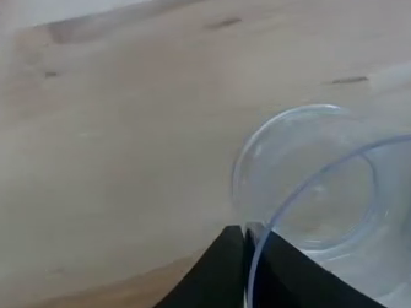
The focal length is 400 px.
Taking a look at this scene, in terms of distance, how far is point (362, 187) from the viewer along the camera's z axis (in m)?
0.168

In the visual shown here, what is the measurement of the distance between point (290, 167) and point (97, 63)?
3.39 inches

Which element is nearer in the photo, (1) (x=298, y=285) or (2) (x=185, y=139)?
(1) (x=298, y=285)

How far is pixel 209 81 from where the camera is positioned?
0.508ft

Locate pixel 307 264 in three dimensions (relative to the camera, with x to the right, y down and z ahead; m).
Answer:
(0.020, 0.022, 0.078)

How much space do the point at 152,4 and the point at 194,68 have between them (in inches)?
1.06

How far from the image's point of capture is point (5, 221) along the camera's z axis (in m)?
0.152

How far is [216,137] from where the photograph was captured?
0.160 meters

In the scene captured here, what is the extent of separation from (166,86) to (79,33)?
3.6 centimetres

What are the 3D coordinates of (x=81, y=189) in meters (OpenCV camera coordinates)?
(-0.048, 0.014, 0.155)

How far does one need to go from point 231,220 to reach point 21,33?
10.7 cm

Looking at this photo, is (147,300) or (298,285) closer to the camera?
(298,285)

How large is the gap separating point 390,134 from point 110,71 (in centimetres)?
11.9

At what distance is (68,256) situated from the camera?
160 mm

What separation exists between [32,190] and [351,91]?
13.4 centimetres

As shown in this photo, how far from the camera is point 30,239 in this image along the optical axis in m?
0.155

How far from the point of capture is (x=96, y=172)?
6.09 inches

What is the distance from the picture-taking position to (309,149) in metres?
0.165

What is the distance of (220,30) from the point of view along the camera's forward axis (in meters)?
0.152

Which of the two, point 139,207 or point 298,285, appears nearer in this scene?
point 298,285

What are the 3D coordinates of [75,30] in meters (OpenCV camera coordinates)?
(-0.046, -0.044, 0.142)
